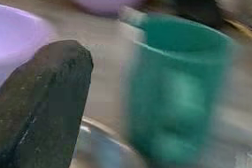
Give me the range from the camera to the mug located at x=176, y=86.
About 22.8 centimetres.
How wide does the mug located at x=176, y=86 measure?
About 6.6 centimetres.
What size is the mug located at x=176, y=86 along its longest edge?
About 11.8 centimetres.
